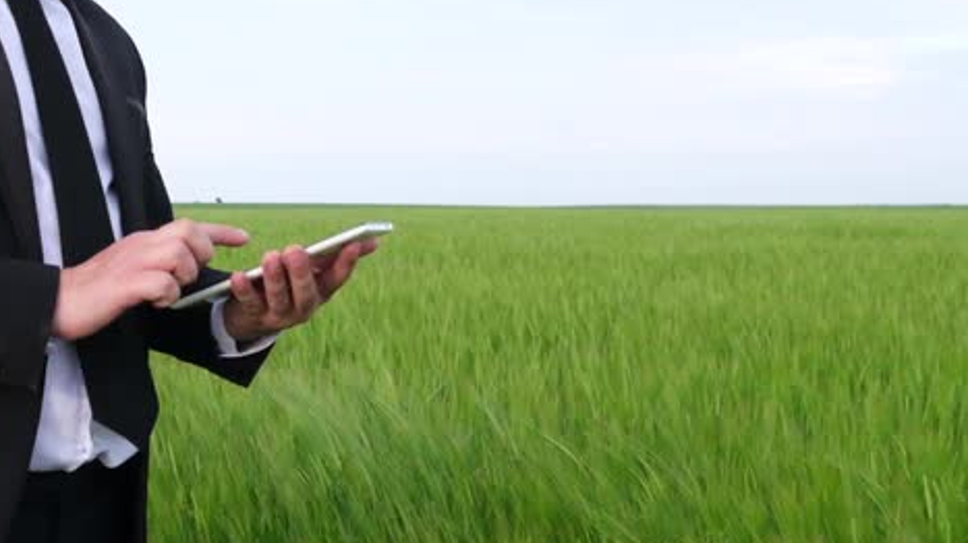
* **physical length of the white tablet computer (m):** 0.2
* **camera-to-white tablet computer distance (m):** 1.7
